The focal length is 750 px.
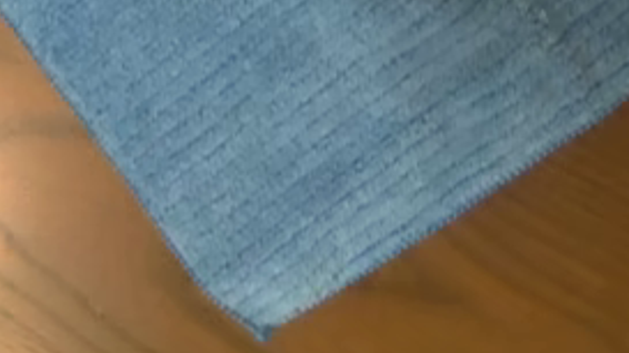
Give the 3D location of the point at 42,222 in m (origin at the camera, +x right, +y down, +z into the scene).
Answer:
(-0.105, 0.018, 0.279)

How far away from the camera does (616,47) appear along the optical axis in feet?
0.94

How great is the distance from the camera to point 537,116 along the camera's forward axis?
289 millimetres

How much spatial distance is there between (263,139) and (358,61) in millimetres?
44

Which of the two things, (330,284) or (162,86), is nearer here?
(162,86)

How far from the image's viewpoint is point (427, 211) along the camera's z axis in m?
0.29

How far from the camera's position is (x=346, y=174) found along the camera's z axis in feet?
0.94

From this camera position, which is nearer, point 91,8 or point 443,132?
point 91,8

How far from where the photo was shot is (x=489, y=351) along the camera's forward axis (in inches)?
12.15

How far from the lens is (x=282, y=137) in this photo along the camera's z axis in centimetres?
28.1

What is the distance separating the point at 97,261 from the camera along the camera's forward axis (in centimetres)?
28.4

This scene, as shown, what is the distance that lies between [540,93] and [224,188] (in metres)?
0.12

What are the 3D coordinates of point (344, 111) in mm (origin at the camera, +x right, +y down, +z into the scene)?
(10, -24, 282)

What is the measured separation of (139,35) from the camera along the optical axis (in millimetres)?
266

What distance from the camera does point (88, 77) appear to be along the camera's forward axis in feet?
0.88

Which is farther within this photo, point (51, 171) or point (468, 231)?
point (468, 231)

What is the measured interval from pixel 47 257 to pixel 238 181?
8.1cm

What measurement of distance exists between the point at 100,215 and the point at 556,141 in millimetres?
170

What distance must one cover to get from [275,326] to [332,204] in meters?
0.05

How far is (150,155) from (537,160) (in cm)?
14.1

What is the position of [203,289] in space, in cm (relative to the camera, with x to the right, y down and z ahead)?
(-4.3, 4.4, 29.0)
